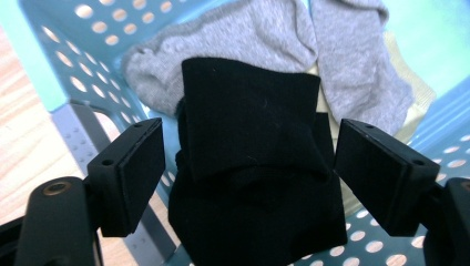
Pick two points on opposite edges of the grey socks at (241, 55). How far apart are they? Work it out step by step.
Actual span ≈ 18.2 cm
Edge pixels: (137, 46), (393, 68)
Span in pixels = sqrt((393 - 137)^2 + (68 - 46)^2) = 257 px
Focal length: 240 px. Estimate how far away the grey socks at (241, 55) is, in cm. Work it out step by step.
Distance from the camera = focal length * actual span / span in pixels = 240 * 18.2 / 257 = 17.0 cm
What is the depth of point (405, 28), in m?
0.194
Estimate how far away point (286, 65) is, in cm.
17.9
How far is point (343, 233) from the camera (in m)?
0.142
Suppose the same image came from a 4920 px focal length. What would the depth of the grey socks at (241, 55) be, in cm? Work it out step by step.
Distance from the camera = focal length * actual span / span in pixels = 4920 * 18.2 / 257 = 348.4 cm
